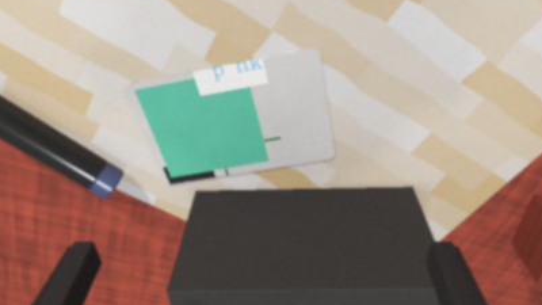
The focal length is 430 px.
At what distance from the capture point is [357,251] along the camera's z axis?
0.175 m

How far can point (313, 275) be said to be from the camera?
165mm

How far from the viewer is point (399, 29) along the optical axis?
6.84 inches

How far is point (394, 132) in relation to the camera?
19.8 cm

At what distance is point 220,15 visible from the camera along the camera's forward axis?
0.174 metres

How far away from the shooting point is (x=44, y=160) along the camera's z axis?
0.632 ft

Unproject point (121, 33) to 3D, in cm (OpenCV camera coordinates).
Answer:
(-6.0, -4.8, 17.9)

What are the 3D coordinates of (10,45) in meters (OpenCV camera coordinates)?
(-0.107, -0.044, 0.183)

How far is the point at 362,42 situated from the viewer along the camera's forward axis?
177 millimetres

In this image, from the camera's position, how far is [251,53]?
18.1 centimetres
